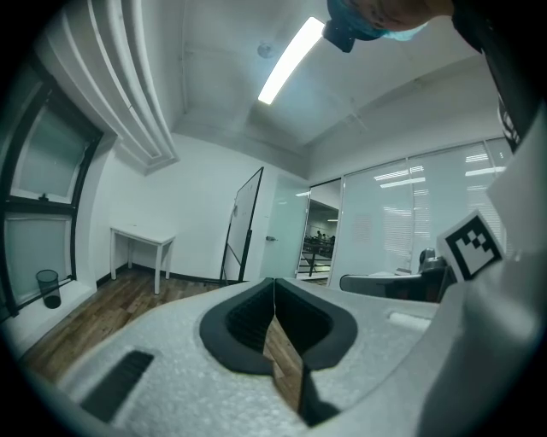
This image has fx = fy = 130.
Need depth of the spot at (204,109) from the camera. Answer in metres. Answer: ~2.142 metres
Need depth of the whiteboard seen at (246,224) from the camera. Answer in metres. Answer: ~1.123 metres
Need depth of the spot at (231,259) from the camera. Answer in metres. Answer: ~2.284 metres
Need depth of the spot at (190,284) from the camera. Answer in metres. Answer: ~1.849 metres
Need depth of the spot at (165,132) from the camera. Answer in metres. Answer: ~1.145 metres
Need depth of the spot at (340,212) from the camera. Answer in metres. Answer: ~2.161 metres
